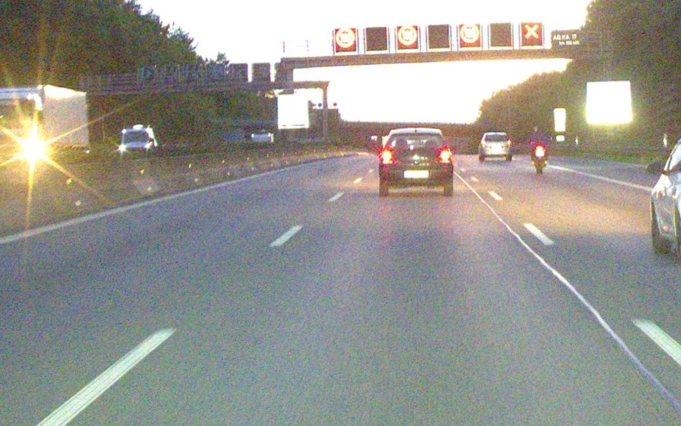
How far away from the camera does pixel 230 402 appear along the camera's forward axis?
39.9 feet

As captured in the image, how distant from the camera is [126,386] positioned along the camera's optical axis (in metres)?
12.9

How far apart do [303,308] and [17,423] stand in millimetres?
6886

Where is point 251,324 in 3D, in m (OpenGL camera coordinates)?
(-0.67, -0.83, -16.83)

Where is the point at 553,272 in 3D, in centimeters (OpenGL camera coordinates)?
(213, -59, -2242)

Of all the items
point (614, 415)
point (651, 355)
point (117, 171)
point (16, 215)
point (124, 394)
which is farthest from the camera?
point (117, 171)

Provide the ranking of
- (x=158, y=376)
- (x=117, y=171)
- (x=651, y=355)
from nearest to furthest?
(x=158, y=376), (x=651, y=355), (x=117, y=171)

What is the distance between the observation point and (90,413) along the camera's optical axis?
38.7ft

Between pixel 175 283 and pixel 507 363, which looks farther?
pixel 175 283

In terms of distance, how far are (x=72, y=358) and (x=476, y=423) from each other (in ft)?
13.8

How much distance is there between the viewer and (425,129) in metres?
46.6

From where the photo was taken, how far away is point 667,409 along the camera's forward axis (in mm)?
11745

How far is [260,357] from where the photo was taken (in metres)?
14.4

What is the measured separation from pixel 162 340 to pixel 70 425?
417cm

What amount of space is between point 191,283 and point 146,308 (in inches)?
105

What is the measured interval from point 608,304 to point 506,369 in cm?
503

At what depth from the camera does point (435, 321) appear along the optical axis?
16909 millimetres

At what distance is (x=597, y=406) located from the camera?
11.8m

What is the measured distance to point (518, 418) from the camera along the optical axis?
11334 mm

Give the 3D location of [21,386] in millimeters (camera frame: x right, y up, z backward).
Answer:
(-1839, -991, -13053)

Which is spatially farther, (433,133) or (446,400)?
(433,133)

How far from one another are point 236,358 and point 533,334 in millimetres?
2553
